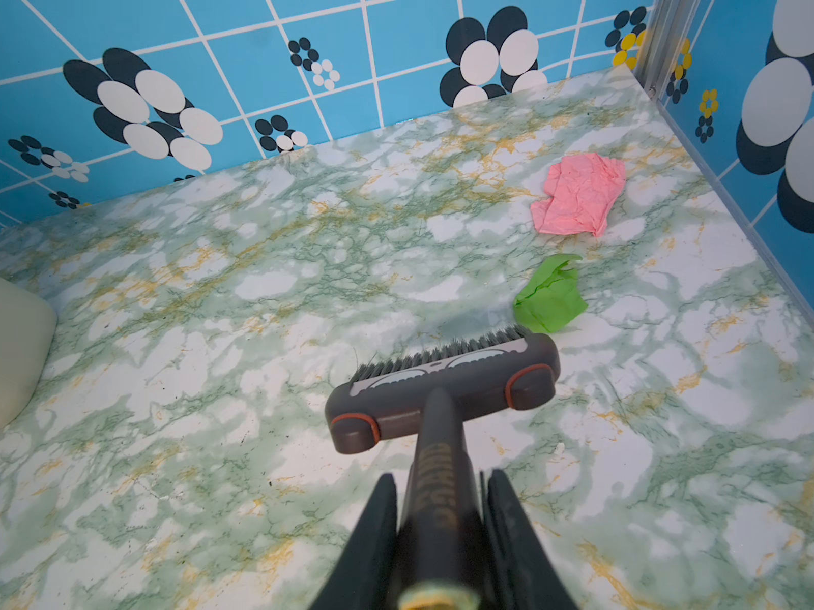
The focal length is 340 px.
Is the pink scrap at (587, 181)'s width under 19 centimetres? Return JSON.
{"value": true}
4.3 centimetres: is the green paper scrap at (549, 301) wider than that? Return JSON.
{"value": true}
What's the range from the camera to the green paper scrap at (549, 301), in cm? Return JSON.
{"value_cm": 33.9}
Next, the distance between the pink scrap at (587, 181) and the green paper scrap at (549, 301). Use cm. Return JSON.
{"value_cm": 14.7}
